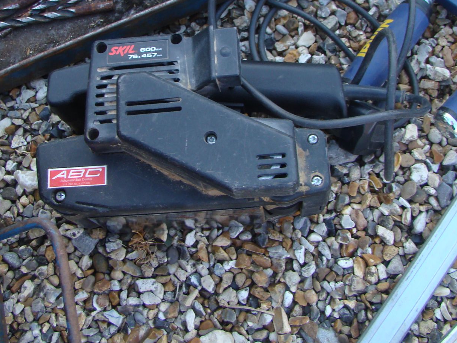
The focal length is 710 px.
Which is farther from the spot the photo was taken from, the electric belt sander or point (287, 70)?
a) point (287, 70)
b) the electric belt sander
a) point (287, 70)
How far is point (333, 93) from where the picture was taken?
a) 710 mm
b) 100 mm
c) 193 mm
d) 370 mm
a) 710 mm
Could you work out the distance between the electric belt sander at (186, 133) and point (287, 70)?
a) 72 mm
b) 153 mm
b) 153 mm
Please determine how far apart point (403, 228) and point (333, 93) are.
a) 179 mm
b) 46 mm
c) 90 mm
a) 179 mm
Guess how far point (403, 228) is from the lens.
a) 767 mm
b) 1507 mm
a) 767 mm
